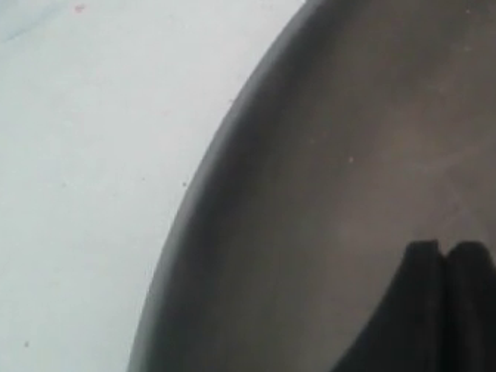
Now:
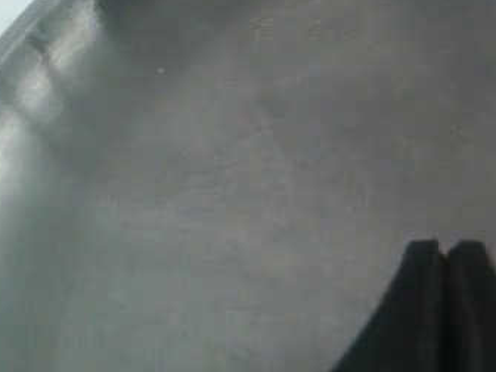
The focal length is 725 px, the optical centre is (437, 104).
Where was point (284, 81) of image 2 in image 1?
[472, 149]
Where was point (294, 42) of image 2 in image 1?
[475, 102]
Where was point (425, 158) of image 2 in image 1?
out of view
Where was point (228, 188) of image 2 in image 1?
hidden
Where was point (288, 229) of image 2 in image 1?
out of view
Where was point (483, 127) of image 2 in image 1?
out of view
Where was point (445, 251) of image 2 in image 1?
on the gripper
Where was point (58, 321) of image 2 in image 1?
out of view
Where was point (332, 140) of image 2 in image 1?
out of view
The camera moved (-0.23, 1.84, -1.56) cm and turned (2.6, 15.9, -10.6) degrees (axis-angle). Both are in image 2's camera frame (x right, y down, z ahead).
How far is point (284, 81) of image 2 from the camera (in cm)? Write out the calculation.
In image 1: (472, 149)
Lens distortion: small
Corrected for the turn = (472, 149) rotated by (-2.6, -15.9, 10.6) degrees = (256, 171)
Shift in y = 171 - 81 = 90 px
Pixels from centre = 171 - 104 = 67 px
Depth = (focal length × move down - pixels from centre × move ahead) / shift = (725 × 1.84 - 67 × (-1.56)) / 90 = (1334 - (-104.52)) / 90 = 1438.52 / 90 = 16.0 cm
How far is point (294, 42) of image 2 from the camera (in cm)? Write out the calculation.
In image 1: (475, 102)
Lens distortion: small
Corrected for the turn = (475, 102) rotated by (-2.6, -15.9, 10.6) degrees = (269, 124)
Shift in y = 124 - 42 = 82 px
Pixels from centre = 124 - 104 = 20 px
Depth = (focal length × move down - pixels from centre × move ahead) / shift = (725 × 1.84 - 20 × (-1.56)) / 82 = (1334 - (-31.2)) / 82 = 1365.2 / 82 = 16.6 cm
